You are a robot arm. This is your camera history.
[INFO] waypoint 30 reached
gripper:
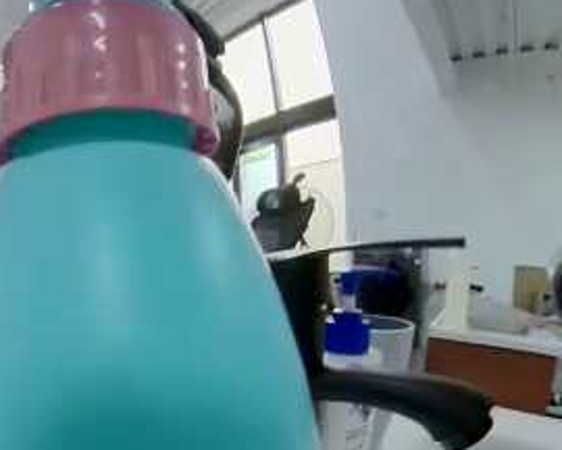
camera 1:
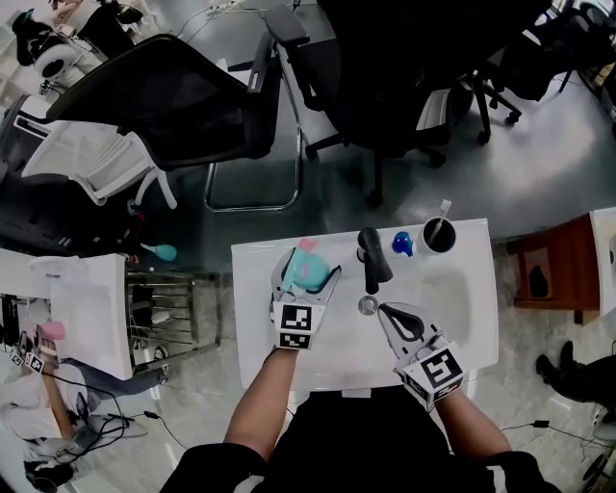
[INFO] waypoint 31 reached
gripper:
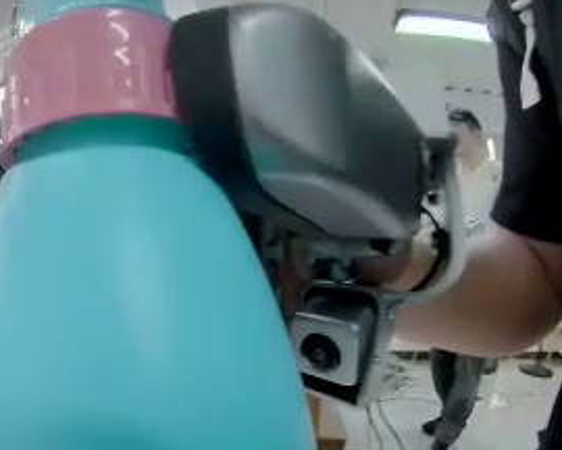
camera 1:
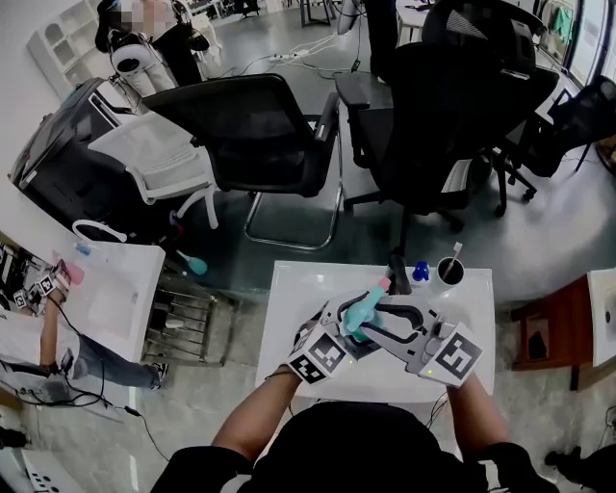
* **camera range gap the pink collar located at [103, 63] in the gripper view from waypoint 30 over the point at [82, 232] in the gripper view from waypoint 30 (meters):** 0.02
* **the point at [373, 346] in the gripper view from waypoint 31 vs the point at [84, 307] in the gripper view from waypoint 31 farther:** point at [373, 346] in the gripper view from waypoint 31
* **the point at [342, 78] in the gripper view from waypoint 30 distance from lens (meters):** 3.93
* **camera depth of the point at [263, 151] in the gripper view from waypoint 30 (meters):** 4.77
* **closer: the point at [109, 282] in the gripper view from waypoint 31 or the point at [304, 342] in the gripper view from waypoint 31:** point at [109, 282] in the gripper view from waypoint 31
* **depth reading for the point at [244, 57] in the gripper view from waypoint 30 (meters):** 4.88
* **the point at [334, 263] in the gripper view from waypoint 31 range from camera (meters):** 0.15
